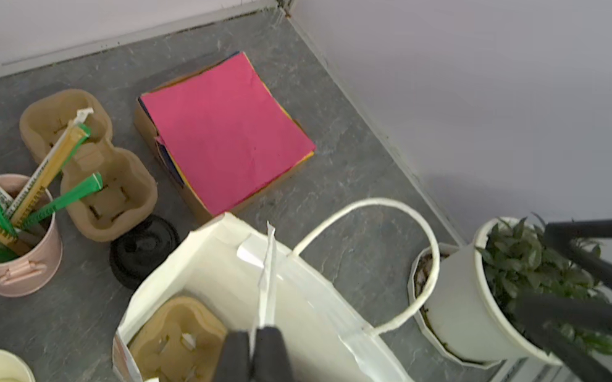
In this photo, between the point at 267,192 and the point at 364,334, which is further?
the point at 267,192

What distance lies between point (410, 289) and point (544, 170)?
0.810 feet

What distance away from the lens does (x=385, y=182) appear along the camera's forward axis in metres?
0.767

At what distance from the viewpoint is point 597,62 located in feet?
1.811

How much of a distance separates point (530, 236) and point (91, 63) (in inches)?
26.46

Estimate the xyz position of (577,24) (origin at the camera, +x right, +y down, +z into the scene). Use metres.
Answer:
(0.331, -0.197, 0.549)

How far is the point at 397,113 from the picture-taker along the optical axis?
2.556 ft

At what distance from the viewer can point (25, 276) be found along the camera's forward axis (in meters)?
0.418

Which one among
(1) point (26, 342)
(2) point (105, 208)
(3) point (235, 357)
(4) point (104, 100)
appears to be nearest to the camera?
(3) point (235, 357)

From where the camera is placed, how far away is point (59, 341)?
47.2 centimetres

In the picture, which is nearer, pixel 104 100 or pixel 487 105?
pixel 104 100

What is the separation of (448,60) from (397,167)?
19.9 centimetres

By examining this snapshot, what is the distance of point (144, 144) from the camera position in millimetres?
609

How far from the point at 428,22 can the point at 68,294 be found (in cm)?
63.5

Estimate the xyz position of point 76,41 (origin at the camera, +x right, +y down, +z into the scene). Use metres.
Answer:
(-0.390, -0.236, 0.632)

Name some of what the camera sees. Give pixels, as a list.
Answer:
- brown cup carrier (176, 352)
- white wrapped stick (267, 281)

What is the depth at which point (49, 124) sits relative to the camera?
530 millimetres

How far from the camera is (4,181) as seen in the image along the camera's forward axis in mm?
410
